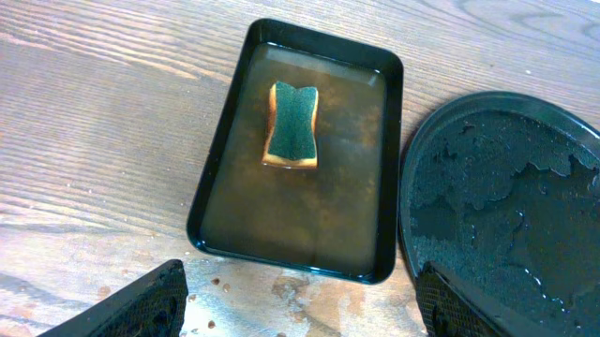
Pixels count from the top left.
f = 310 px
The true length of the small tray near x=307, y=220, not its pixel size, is 26.4 cm.
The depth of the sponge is 30.4 cm.
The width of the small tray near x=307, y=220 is 18.8 cm.
